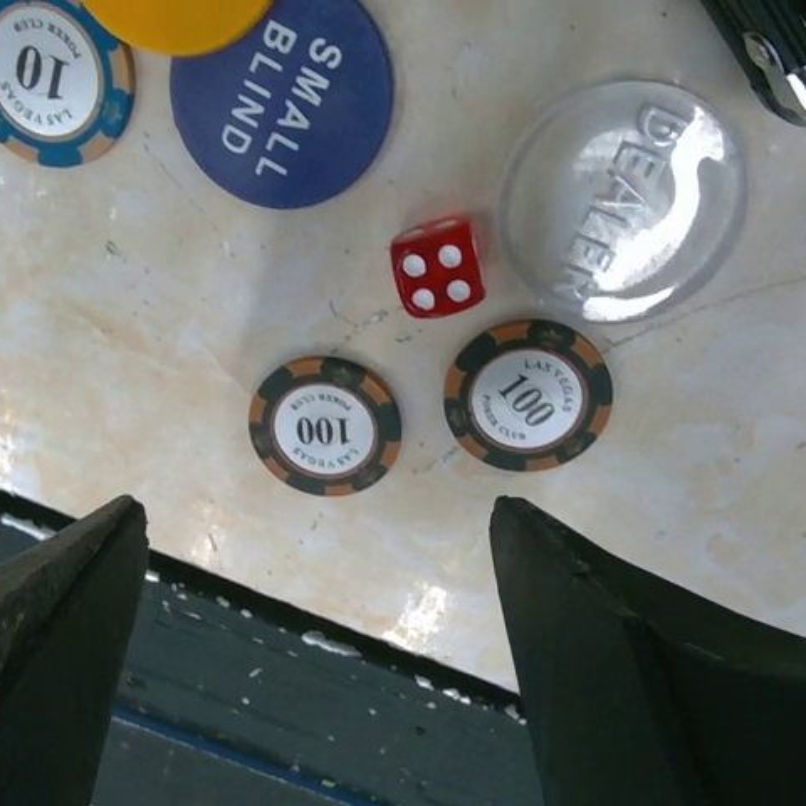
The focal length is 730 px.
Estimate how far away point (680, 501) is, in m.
0.184
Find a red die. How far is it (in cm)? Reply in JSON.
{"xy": [432, 251], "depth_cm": 14.9}
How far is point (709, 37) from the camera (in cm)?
13.9
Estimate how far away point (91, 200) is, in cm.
17.3
